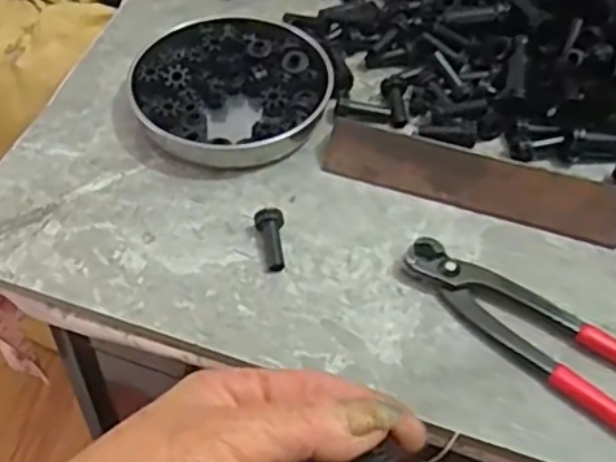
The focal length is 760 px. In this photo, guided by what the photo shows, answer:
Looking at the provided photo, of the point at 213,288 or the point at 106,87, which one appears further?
the point at 106,87

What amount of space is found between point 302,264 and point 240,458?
0.226m

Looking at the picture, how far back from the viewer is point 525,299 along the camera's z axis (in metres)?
0.443

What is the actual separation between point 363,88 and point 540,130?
124 mm

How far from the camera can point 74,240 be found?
0.462 meters

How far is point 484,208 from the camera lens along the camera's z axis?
0.490 meters

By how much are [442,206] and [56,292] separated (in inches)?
9.74

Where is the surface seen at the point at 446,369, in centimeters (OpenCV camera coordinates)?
(7.4, 7.5, 42.2)

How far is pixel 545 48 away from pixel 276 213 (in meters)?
0.231

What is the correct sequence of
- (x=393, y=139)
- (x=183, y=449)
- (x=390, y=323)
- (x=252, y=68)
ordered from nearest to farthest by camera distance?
(x=183, y=449), (x=390, y=323), (x=393, y=139), (x=252, y=68)

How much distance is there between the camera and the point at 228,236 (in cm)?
46.9

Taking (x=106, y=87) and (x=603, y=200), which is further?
(x=106, y=87)

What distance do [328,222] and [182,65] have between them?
0.161 m

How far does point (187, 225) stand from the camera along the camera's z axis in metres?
0.473

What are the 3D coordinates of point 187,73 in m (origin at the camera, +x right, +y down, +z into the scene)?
(-0.086, -0.112, 0.530)

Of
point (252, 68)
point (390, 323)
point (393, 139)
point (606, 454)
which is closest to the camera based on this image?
point (606, 454)

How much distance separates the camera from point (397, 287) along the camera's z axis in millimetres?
452

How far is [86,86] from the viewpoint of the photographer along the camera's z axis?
0.548 metres

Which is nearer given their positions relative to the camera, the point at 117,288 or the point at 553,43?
the point at 117,288

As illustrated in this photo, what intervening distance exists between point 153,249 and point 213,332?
7.1 cm

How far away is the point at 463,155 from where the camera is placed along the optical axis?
0.484 meters

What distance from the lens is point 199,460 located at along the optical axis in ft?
0.764

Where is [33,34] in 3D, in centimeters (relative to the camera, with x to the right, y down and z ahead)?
(-34.0, -24.4, 90.1)
